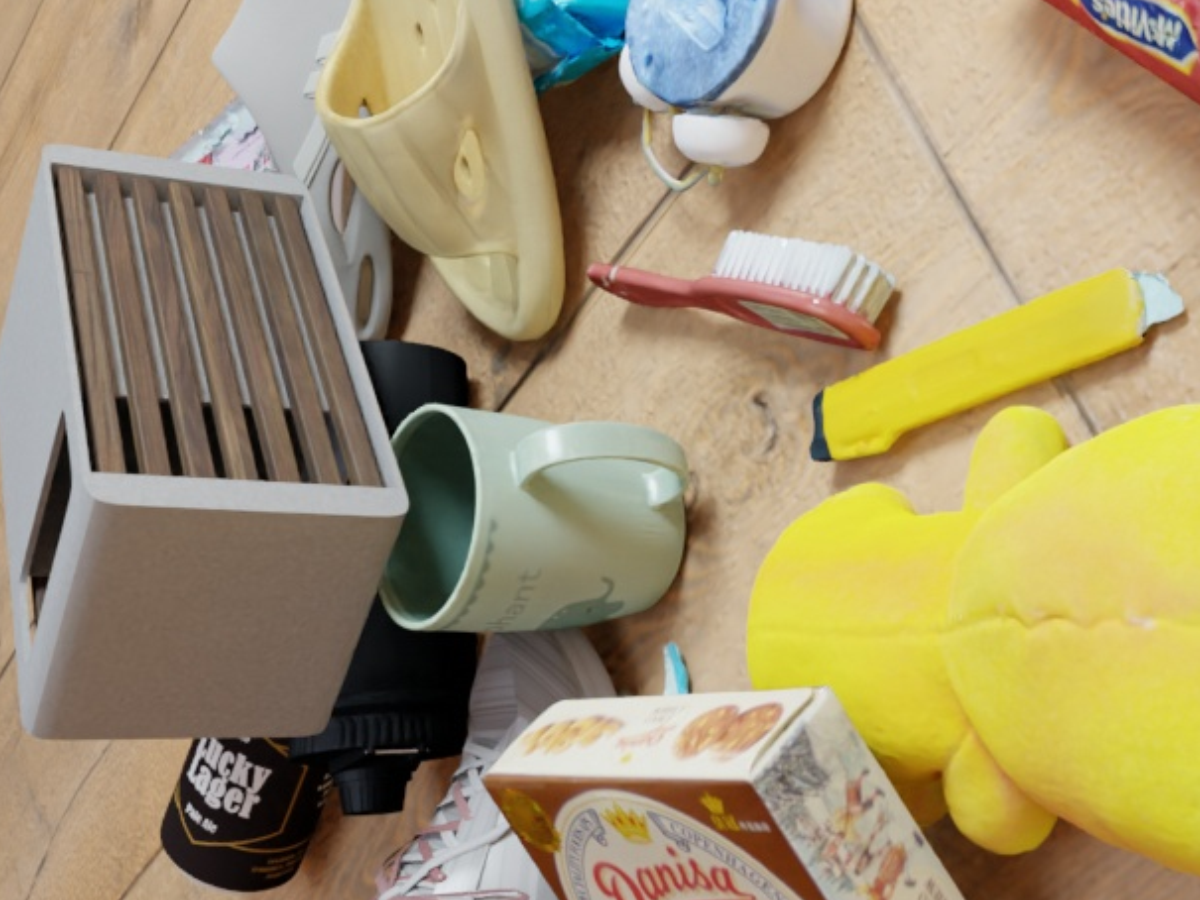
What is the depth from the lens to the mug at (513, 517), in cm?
69.7
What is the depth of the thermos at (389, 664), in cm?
81.6
